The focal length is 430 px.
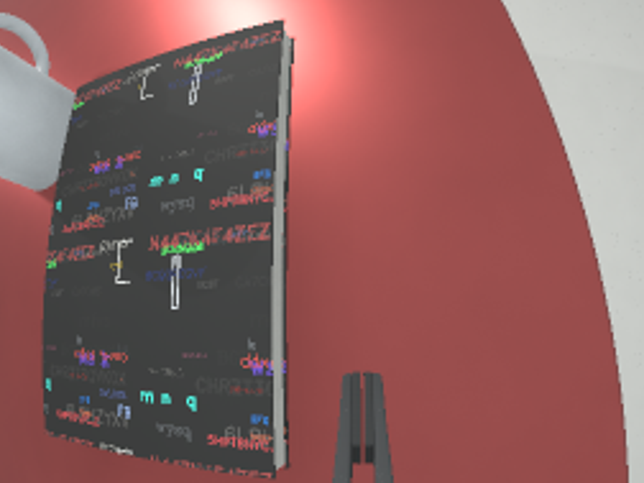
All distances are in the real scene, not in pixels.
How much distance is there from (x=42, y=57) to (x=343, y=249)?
0.795 ft

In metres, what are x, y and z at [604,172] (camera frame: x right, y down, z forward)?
(0.653, -0.179, 0.848)

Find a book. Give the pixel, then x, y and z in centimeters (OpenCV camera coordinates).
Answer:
[175,259], at (-6.1, 0.7, 17.3)

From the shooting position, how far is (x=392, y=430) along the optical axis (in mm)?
148

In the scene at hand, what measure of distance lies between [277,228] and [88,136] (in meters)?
0.129

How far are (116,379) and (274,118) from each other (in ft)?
0.433

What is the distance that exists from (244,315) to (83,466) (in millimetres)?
138

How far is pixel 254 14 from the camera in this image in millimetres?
214

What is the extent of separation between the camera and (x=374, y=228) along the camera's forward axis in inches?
6.59

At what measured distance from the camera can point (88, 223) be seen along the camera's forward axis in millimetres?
194

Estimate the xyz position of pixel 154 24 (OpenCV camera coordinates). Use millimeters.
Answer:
(-107, -140, 238)

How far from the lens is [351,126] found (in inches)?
7.10

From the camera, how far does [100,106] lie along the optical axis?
0.211m

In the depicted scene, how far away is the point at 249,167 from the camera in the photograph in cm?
17.2

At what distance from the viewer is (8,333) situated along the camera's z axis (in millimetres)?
221
